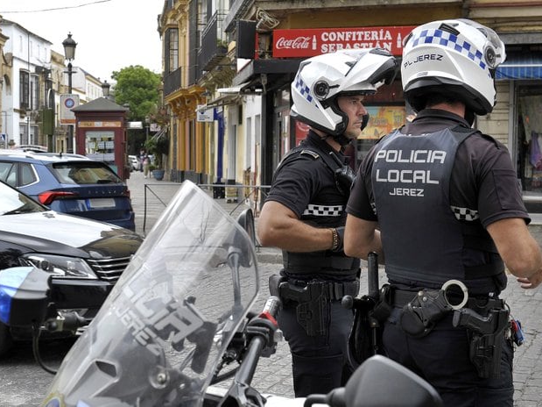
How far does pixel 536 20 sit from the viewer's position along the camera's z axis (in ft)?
54.9

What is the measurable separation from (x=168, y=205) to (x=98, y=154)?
2137 centimetres

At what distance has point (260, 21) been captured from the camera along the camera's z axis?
58.8ft

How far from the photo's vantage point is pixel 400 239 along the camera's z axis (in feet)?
9.21

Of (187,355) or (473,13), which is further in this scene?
(473,13)

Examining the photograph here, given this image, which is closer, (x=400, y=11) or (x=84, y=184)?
(x=84, y=184)

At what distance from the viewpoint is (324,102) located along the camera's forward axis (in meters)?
3.62

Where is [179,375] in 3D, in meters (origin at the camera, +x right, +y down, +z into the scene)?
(-0.21, 0.39, 2.05)

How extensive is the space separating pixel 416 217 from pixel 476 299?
306 mm

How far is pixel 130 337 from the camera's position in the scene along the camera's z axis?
205 cm

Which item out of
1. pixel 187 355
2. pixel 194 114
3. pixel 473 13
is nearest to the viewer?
pixel 187 355

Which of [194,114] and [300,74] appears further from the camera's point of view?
[194,114]

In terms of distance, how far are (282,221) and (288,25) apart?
49.8 ft

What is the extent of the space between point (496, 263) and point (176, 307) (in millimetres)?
1105

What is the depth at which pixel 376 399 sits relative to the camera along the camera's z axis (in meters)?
1.58

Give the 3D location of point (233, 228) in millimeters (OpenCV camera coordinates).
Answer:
(-97, 64, 2306)

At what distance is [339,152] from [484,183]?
3.81 feet

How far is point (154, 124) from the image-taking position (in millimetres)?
62645

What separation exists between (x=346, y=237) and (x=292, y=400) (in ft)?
3.71

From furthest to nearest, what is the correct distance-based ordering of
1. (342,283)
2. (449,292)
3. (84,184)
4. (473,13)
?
1. (473,13)
2. (84,184)
3. (342,283)
4. (449,292)

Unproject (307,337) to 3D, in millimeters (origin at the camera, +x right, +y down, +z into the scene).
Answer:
(139, 505, 3397)

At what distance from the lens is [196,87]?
124 feet

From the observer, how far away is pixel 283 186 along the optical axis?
3506mm
